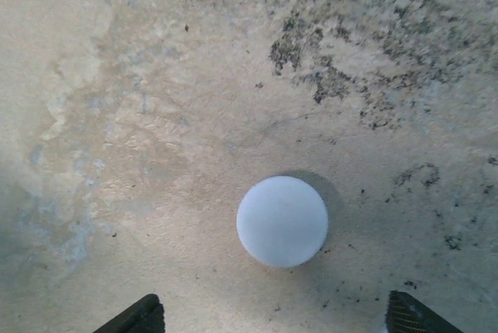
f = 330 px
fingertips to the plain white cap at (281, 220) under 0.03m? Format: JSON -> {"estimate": false}
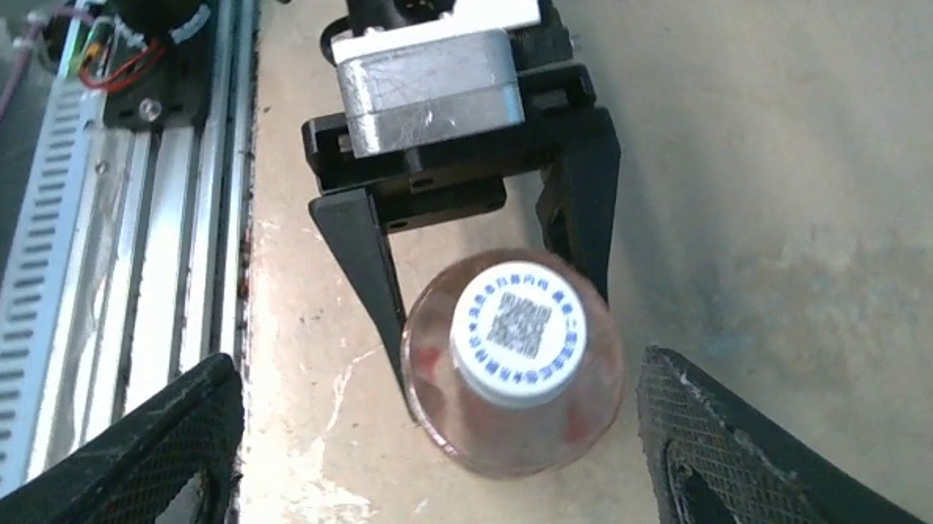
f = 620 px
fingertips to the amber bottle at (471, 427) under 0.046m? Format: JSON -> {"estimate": false}
